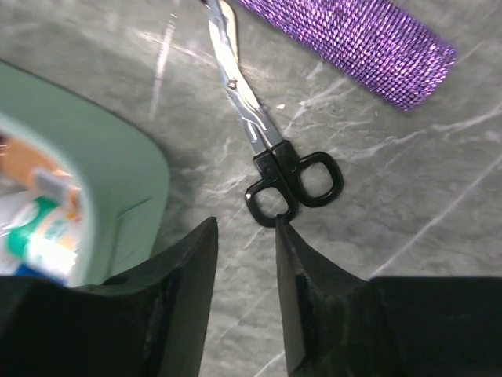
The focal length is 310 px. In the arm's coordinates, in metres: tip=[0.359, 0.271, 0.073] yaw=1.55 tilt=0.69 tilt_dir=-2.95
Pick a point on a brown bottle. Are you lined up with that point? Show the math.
Brown bottle: pixel (23, 164)
Spot straight below the gripper: (264, 198)
Error right in the image ≈ -0.121 m
Error up in the image ≈ 0.026 m
Image right, in the arm's axes = (cos(yaw), sin(yaw)) = (cos(1.55), sin(1.55)) = (0.021, 1.000)
Image up, in the arm's axes = (-sin(yaw), cos(yaw)) = (-1.000, 0.021)
Move = error right × image right + error up × image up = -0.121 × (0.021, 1.000) + 0.026 × (-1.000, 0.021) = (-0.029, -0.120) m
New position = tip + move = (0.359, 0.271) + (-0.029, -0.120) = (0.330, 0.151) m
Distance to move = √((-0.029)² + (-0.120)²) = 0.123 m
Lined up (within 0.02 m)? 0.123 ≥ 0.02, so no
